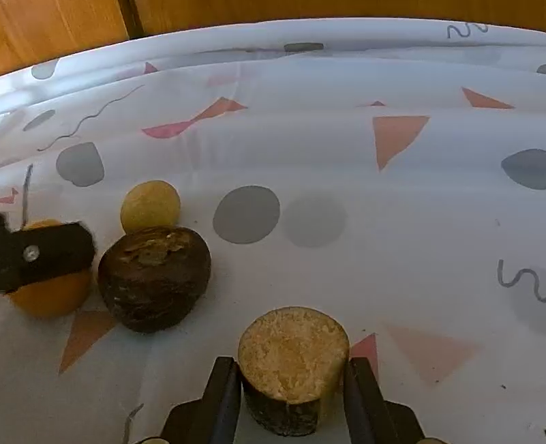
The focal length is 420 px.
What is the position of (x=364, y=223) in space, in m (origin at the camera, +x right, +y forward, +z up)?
(0.038, 0.173, 0.000)

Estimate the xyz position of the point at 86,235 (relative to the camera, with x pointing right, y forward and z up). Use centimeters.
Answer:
(-7.4, 15.5, -0.4)

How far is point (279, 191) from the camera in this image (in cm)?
19.1

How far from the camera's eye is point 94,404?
0.130 m

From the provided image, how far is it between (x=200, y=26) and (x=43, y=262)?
0.260 meters

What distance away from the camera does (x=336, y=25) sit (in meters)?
0.287

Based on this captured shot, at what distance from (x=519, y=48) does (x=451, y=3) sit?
0.063m

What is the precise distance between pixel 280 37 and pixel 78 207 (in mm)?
194

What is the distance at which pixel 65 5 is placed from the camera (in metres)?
0.308

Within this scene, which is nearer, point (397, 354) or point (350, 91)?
point (397, 354)

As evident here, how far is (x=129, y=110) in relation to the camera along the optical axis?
26.6 cm

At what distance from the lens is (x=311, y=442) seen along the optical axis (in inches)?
4.48

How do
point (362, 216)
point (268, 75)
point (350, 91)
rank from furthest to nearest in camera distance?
1. point (268, 75)
2. point (350, 91)
3. point (362, 216)

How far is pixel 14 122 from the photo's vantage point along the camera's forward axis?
314mm

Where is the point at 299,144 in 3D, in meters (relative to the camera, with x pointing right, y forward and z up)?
(0.012, 0.192, 0.036)

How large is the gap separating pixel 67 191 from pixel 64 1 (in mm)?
216

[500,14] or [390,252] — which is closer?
[390,252]

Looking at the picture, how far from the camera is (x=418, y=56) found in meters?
0.270

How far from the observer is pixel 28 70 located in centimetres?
31.3

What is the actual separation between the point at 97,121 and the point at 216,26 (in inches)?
5.00

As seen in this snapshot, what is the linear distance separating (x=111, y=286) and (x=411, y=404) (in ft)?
0.363

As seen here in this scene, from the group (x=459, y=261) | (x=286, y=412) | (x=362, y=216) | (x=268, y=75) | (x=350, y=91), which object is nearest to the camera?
(x=286, y=412)
